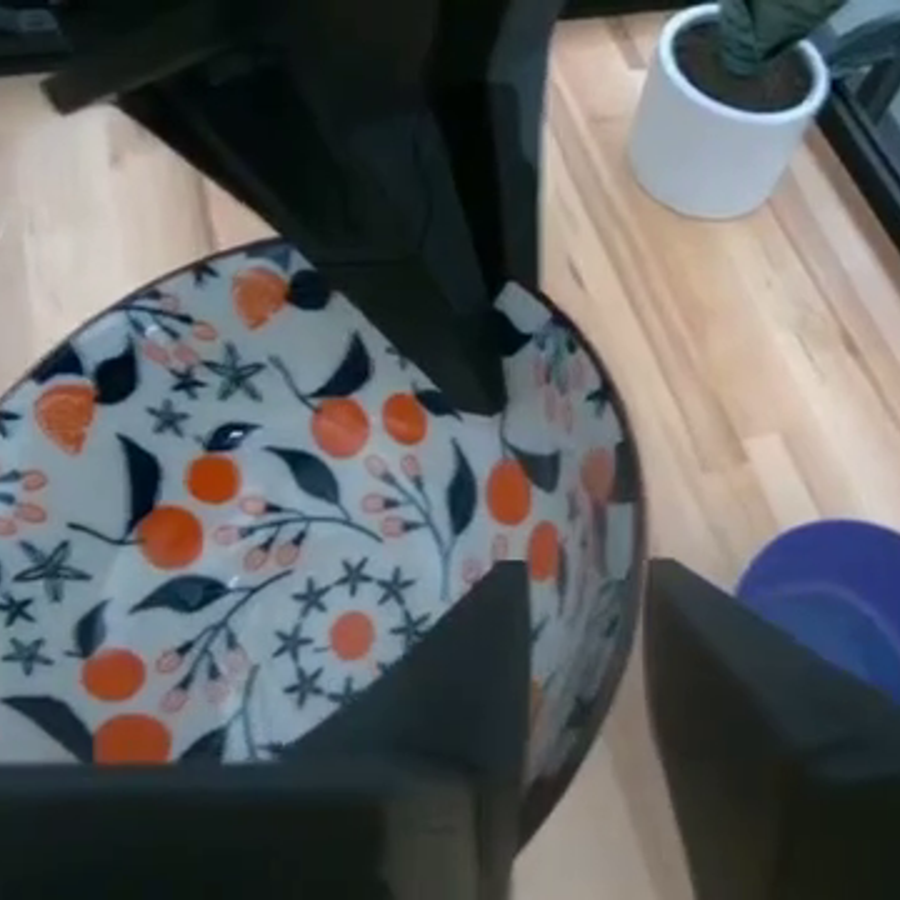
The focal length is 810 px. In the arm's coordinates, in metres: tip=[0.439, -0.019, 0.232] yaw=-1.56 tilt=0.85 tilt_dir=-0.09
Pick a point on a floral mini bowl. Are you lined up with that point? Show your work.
Floral mini bowl: at (226, 508)
Where the gripper would land if it went straight down: (580, 618)
Error right in the picture: about -0.066 m
Error up in the picture: about 0.035 m
Picture right, in the arm's axes = (cos(yaw), sin(yaw)) = (cos(-1.56), sin(-1.56)) = (0.011, -1.000)
Picture up, in the arm's axes = (-sin(yaw), cos(yaw)) = (1.000, 0.011)
Move = error right * picture right + error up * picture up = -0.066 * (0.011, -1.000) + 0.035 * (1.000, 0.011) = (0.034, 0.066) m
Goal = tip + move = (0.439, -0.019) + (0.034, 0.066) = (0.473, 0.047) m
Length of the move = sqrt(0.034^2 + 0.066^2) = 0.074 m
Lined up (within 0.02 m)? 0.074 >= 0.02, so no
